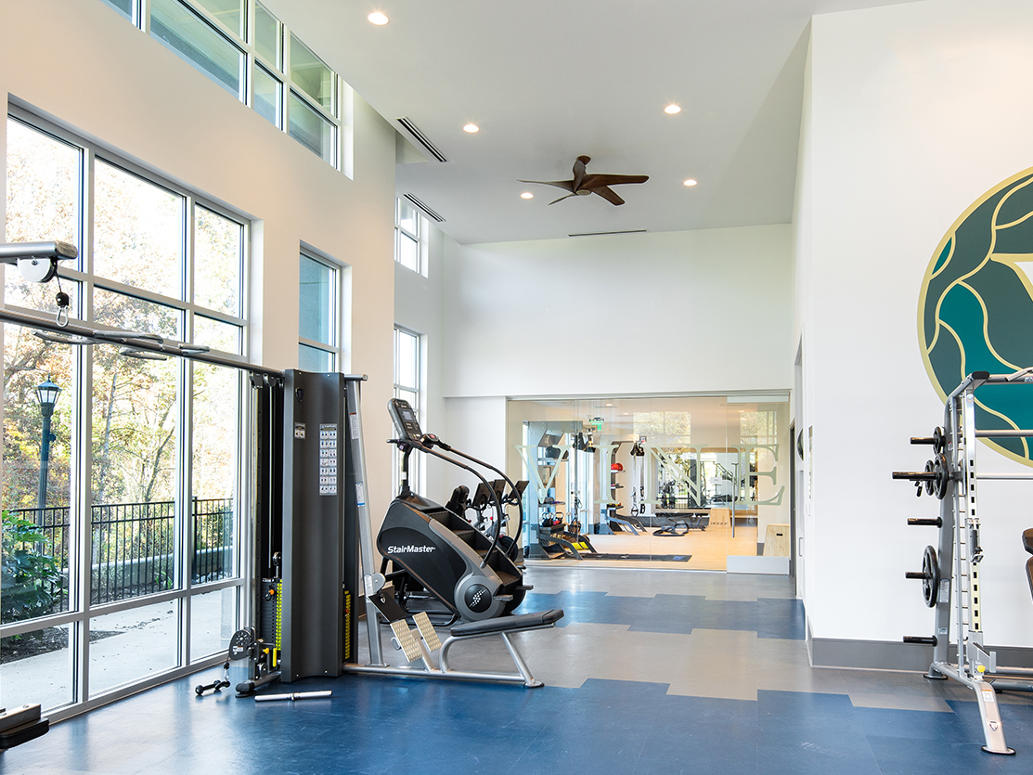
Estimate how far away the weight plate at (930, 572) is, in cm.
471.9
